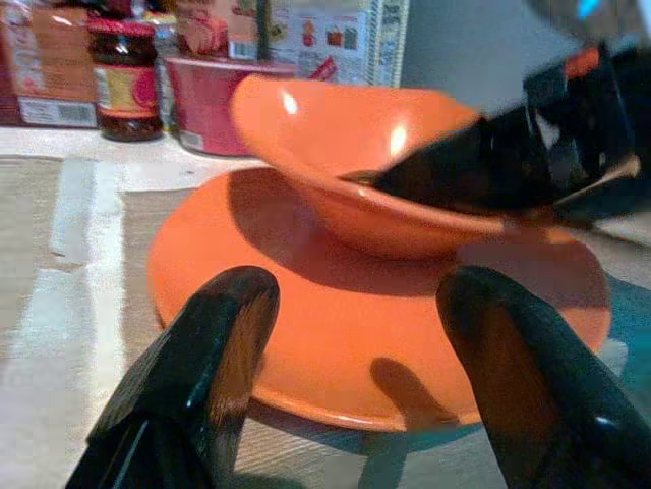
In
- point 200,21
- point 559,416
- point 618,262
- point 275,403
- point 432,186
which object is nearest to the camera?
point 559,416

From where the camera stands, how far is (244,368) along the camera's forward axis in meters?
0.080

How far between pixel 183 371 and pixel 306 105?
0.220m

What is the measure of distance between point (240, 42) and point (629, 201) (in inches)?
12.99

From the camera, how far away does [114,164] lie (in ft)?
1.105

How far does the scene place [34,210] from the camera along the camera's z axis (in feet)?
0.798

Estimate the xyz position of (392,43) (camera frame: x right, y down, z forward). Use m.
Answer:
(0.063, -0.204, 0.420)

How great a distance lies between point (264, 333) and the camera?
0.100m

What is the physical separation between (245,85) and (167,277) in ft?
0.363

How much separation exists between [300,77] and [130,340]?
13.64 inches

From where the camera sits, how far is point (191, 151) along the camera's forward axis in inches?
15.43

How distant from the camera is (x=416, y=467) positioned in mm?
129

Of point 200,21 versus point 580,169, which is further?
point 200,21

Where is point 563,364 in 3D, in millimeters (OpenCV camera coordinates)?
(35, 18, 62)

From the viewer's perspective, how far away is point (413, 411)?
0.126 meters

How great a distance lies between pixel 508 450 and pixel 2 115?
0.478 m

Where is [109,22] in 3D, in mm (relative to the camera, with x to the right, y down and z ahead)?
(-192, -192, 358)

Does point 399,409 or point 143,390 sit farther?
point 399,409

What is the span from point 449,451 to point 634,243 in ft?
0.788

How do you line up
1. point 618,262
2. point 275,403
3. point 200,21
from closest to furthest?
point 275,403, point 618,262, point 200,21

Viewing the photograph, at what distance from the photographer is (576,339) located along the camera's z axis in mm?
68

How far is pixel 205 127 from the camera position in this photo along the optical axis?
38.0 cm
